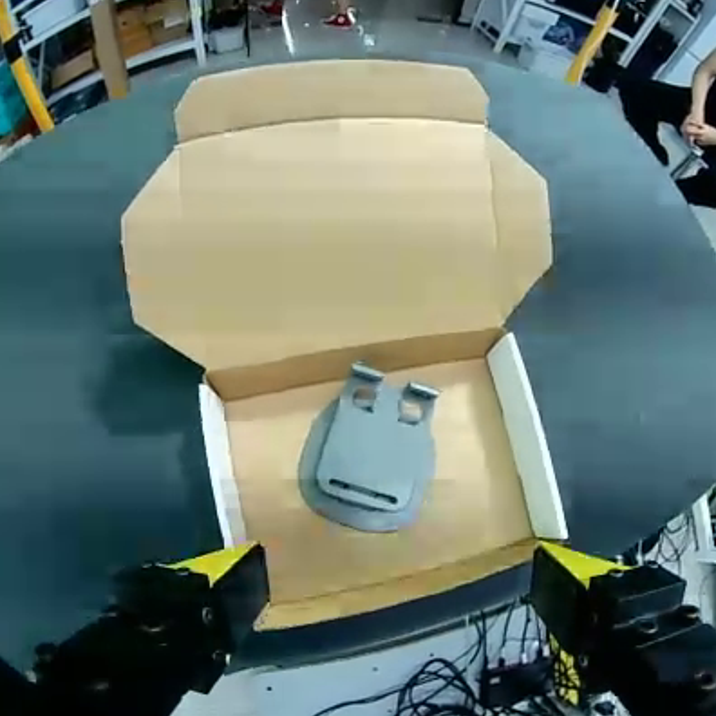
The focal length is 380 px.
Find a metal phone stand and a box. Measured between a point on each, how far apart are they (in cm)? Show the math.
Metal phone stand: pixel (369, 461), depth ≈ 22.2 cm
Box: pixel (527, 461), depth ≈ 24.2 cm
Difference across the image ≈ 10.1 cm
Depth difference = 24.2 - 22.2 = 2.0 cm
Distance = sqrt(difference across the image^2 + depth difference^2) = sqrt(10.1^2 + 2.0^2) = 10.3 cm
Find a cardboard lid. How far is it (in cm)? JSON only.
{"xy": [333, 223], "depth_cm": 19.3}
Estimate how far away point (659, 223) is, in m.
0.373
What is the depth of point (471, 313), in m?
0.231
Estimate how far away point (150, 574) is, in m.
0.070
